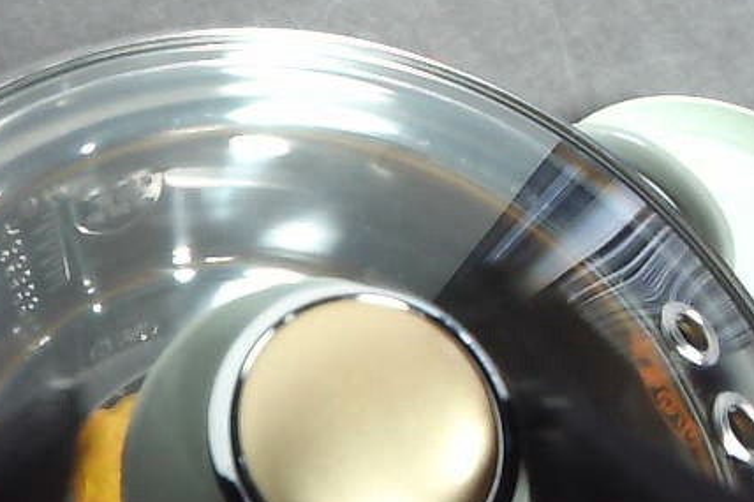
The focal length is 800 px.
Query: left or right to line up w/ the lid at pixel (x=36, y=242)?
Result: Left.
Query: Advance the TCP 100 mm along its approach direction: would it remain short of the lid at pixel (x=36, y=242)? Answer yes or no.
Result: No.
